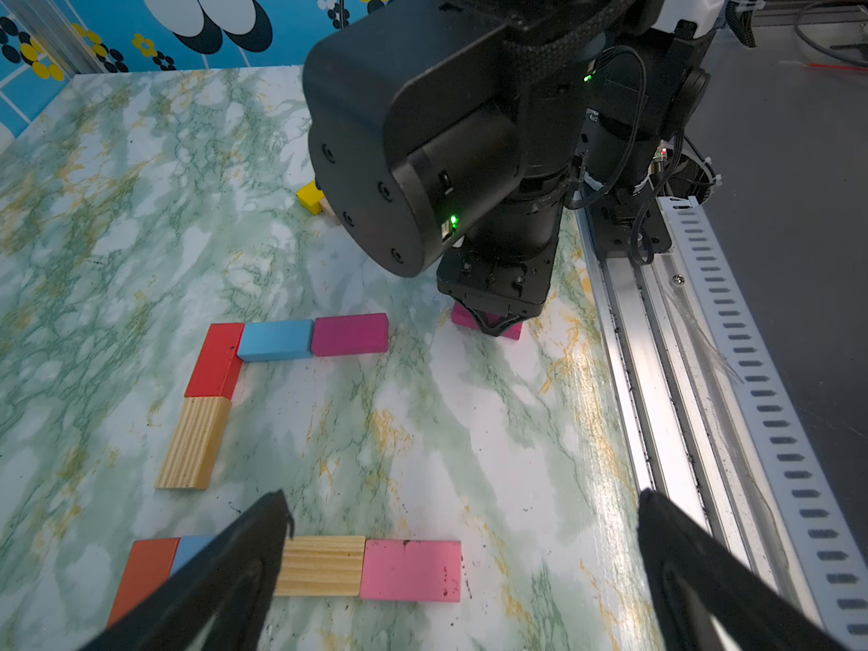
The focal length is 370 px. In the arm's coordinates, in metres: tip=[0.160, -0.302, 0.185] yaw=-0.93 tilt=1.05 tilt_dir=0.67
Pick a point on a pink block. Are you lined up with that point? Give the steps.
Pink block: at (413, 570)
Where the gripper would land, going straight down: (468, 541)
Error right in the picture ≈ -0.033 m
Error up in the picture ≈ -0.014 m
Picture right, in the arm's axes = (cos(yaw), sin(yaw)) = (cos(-0.93), sin(-0.93)) = (0.598, -0.802)
Picture up, in the arm's axes = (-sin(yaw), cos(yaw)) = (0.802, 0.598)
Move = error right × picture right + error up × picture up = -0.033 × (0.598, -0.802) + (-0.014) × (0.802, 0.598) = (-0.031, 0.018) m
Target = tip + move = (0.160, -0.302) + (-0.031, 0.018) = (0.129, -0.284) m
Length of the move = √((-0.031)² + 0.018²) = 0.036 m
Lined up (within 0.02 m)? 0.036 ≥ 0.02, so no
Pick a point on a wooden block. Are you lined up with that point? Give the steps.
Wooden block: at (189, 462)
Where the gripper would land, going straight down: (468, 541)
Error right in the picture ≈ -0.195 m
Error up in the picture ≈ 0.044 m
Picture right, in the arm's axes = (cos(yaw), sin(yaw)) = (cos(-0.93), sin(-0.93)) = (0.598, -0.802)
Picture up, in the arm's axes = (-sin(yaw), cos(yaw)) = (0.802, 0.598)
Move = error right × picture right + error up × picture up = -0.195 × (0.598, -0.802) + 0.044 × (0.802, 0.598) = (-0.081, 0.183) m
Target = tip + move = (0.160, -0.302) + (-0.081, 0.183) = (0.079, -0.119) m
Length of the move = √((-0.081)² + 0.183²) = 0.200 m
Lined up (within 0.02 m)? 0.200 ≥ 0.02, so no
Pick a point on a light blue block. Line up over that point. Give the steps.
Light blue block: at (276, 340)
Where the gripper would land, going straight down: (468, 541)
Error right in the picture ≈ -0.155 m
Error up in the picture ≈ 0.133 m
Picture right, in the arm's axes = (cos(yaw), sin(yaw)) = (cos(-0.93), sin(-0.93)) = (0.598, -0.802)
Picture up, in the arm's axes = (-sin(yaw), cos(yaw)) = (0.802, 0.598)
Move = error right × picture right + error up × picture up = -0.155 × (0.598, -0.802) + 0.133 × (0.802, 0.598) = (0.014, 0.204) m
Target = tip + move = (0.160, -0.302) + (0.014, 0.204) = (0.174, -0.098) m
Length of the move = √(0.014² + 0.204²) = 0.204 m
Already lined up (within 0.02 m)? 0.204 ≥ 0.02, so no
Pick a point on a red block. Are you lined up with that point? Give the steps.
Red block: at (215, 376)
Where the gripper would land, going straight down: (468, 541)
Error right in the picture ≈ -0.197 m
Error up in the picture ≈ 0.105 m
Picture right, in the arm's axes = (cos(yaw), sin(yaw)) = (cos(-0.93), sin(-0.93)) = (0.598, -0.802)
Picture up, in the arm's axes = (-sin(yaw), cos(yaw)) = (0.802, 0.598)
Move = error right × picture right + error up × picture up = -0.197 × (0.598, -0.802) + 0.105 × (0.802, 0.598) = (-0.034, 0.221) m
Target = tip + move = (0.160, -0.302) + (-0.034, 0.221) = (0.126, -0.081) m
Length of the move = √((-0.034)² + 0.221²) = 0.224 m
Lined up (within 0.02 m)? 0.224 ≥ 0.02, so no
